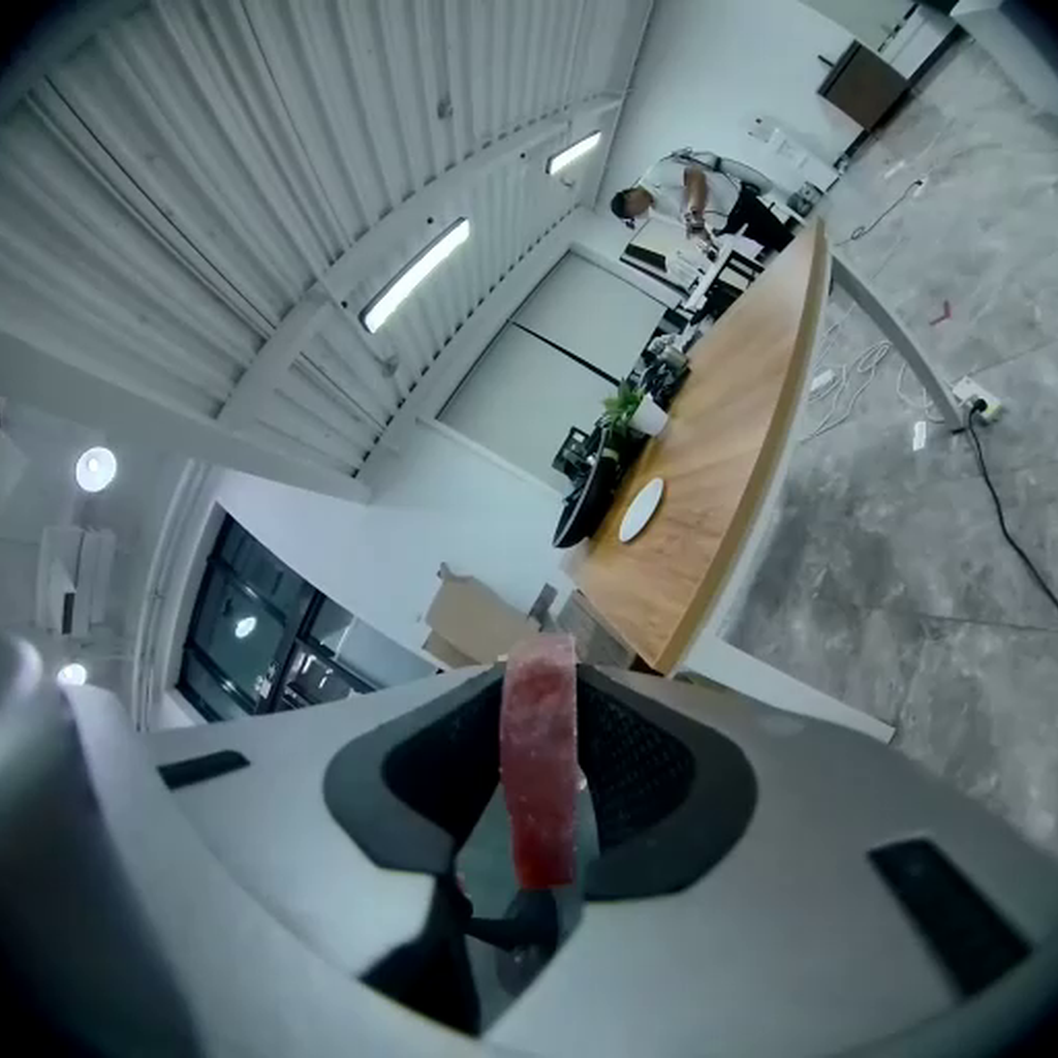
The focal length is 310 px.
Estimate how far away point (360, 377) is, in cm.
251.4
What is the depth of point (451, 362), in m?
3.58
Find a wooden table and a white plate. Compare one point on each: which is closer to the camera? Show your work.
Wooden table: at (736, 478), depth ≈ 38.3 cm
White plate: at (641, 511), depth ≈ 67.2 cm
Depths: 38.3 < 67.2
Answer: wooden table
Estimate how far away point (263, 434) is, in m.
1.79
